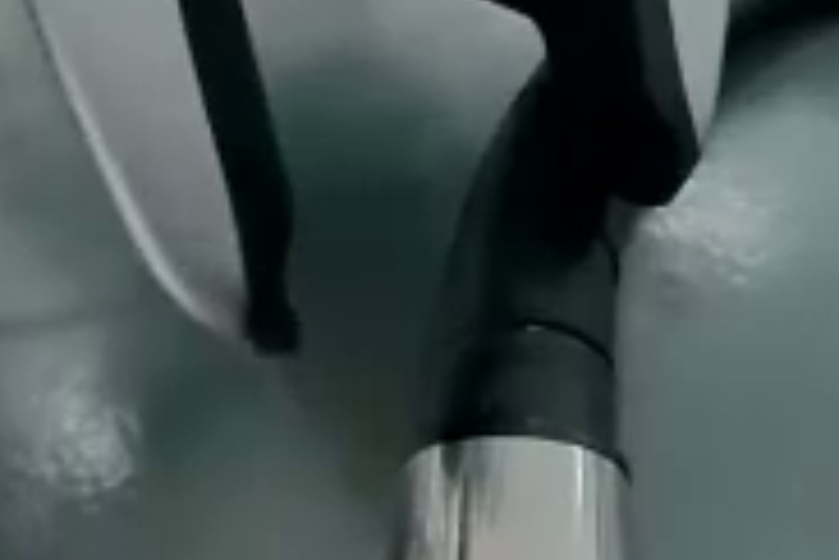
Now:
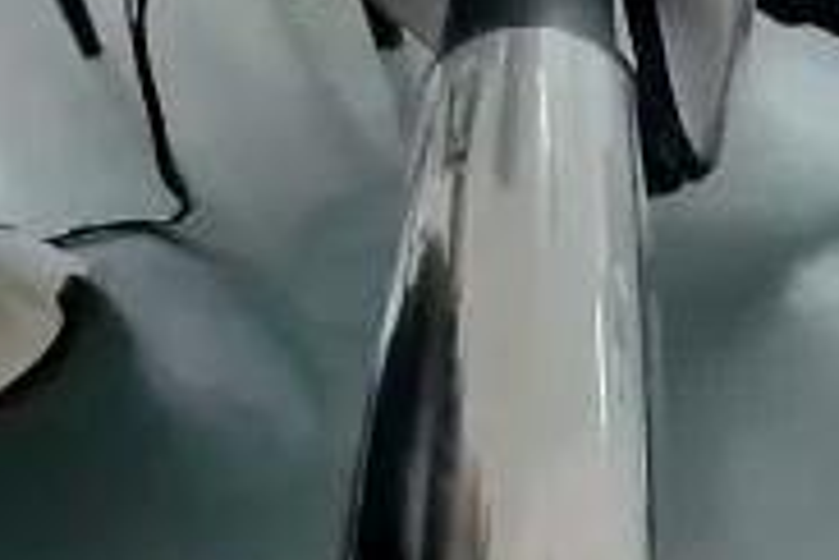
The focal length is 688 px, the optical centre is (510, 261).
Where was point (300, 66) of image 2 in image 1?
out of view
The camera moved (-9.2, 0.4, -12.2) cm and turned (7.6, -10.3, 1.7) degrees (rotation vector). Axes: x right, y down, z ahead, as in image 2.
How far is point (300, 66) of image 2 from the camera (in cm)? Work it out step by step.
Same point in image 1: out of view, so can't triangulate
Depth ≈ 49.5 cm
